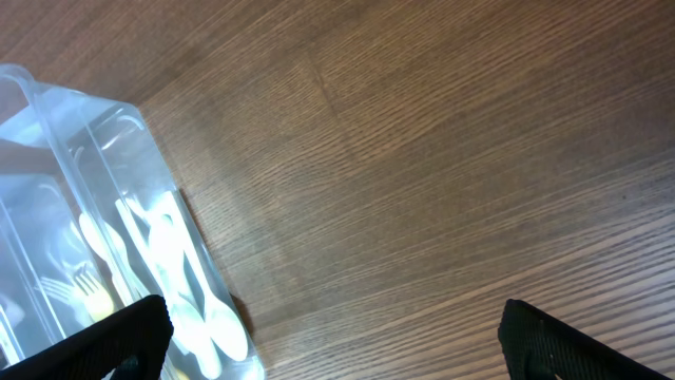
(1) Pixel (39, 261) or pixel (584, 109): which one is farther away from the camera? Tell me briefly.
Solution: That's pixel (39, 261).
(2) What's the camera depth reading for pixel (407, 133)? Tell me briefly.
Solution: 253 millimeters from the camera.
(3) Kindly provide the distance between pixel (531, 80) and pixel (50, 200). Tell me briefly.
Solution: They're about 460 millimeters apart.
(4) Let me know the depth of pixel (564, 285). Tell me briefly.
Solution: 235 millimeters, roughly.
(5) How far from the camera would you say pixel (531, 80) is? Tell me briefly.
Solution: Roughly 228 millimeters from the viewpoint.
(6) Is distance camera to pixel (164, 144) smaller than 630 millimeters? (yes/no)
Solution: yes
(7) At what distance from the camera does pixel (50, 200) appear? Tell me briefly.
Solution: It's about 359 millimeters away.
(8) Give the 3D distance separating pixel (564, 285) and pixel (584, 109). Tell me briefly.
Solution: Around 120 millimeters.
